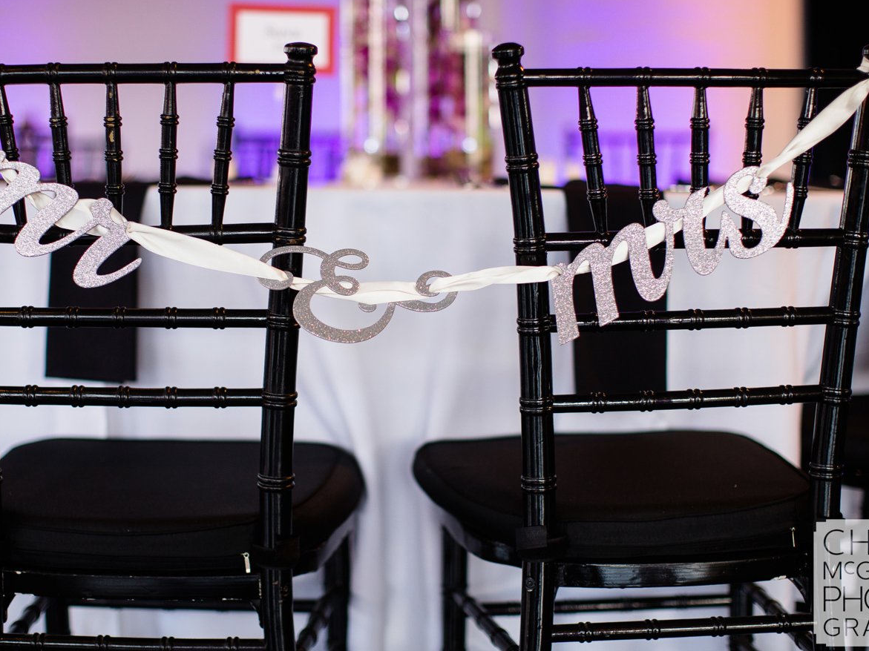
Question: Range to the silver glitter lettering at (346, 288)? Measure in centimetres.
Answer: 127.6

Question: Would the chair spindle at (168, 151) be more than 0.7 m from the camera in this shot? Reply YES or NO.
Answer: YES.

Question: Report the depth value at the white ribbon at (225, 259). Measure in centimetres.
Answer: 124.7

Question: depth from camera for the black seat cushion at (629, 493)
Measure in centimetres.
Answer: 133.4

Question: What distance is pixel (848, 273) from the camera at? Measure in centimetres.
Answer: 128.0

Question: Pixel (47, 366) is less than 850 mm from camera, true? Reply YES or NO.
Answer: NO.

